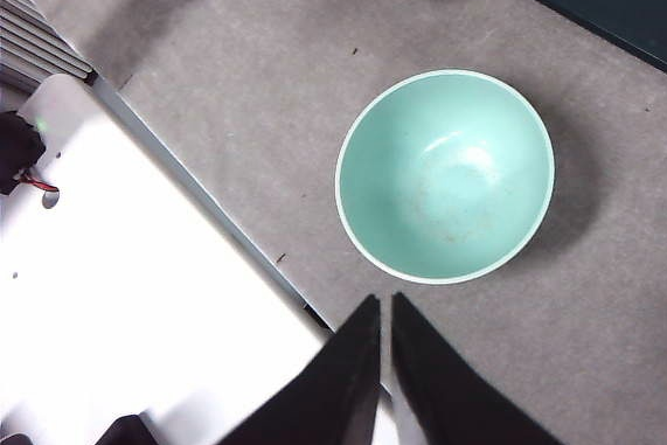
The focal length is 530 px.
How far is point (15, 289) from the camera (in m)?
0.430
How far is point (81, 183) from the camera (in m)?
0.437
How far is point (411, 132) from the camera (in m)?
0.331
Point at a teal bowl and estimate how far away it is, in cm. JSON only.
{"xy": [445, 169], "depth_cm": 33.7}
